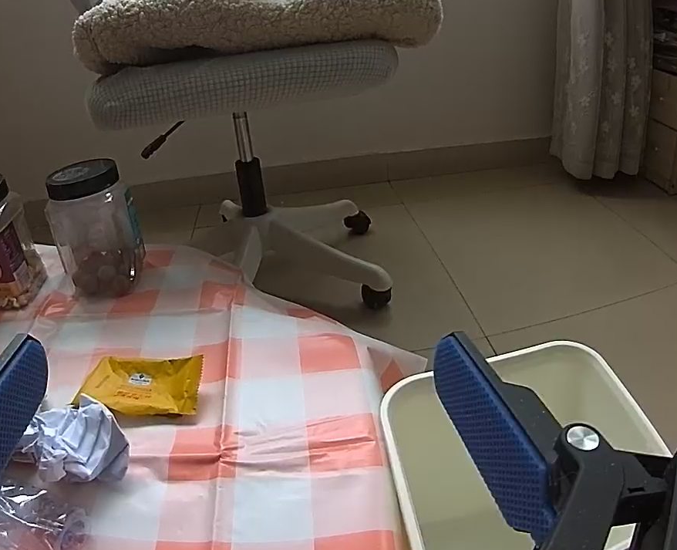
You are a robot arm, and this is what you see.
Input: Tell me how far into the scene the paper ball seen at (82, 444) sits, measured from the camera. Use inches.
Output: Around 12.2 in.
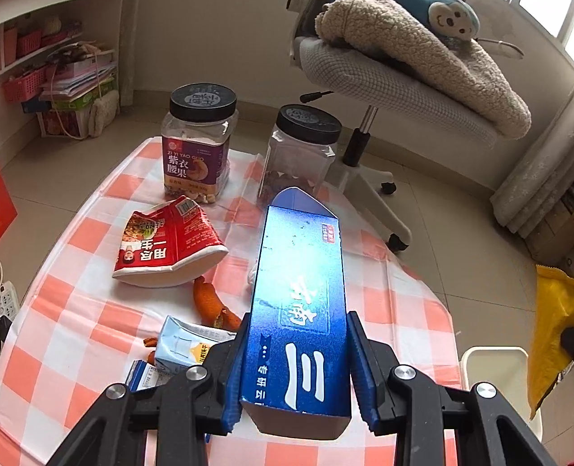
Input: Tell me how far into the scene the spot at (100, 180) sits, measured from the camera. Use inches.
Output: Around 30.8 in.
